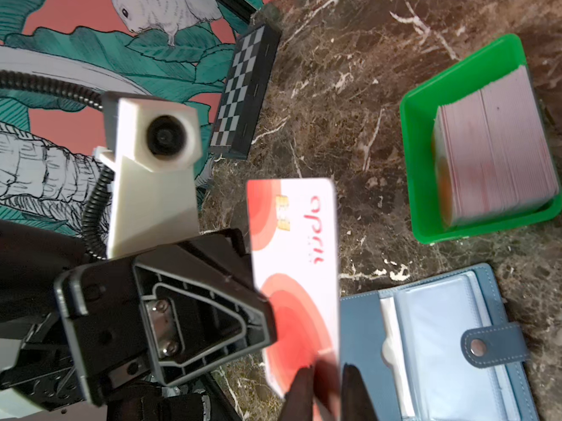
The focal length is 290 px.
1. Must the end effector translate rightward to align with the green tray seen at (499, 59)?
yep
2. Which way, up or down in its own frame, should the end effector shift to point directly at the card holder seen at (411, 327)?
down
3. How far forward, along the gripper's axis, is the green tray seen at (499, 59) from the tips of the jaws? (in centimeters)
18.3 centimeters
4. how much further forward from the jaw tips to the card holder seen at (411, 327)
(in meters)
0.122 meters
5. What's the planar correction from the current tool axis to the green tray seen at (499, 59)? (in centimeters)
13.2 centimeters right, then 8.9 centimeters up
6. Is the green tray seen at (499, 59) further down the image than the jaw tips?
nope
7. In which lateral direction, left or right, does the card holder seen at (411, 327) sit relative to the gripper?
right
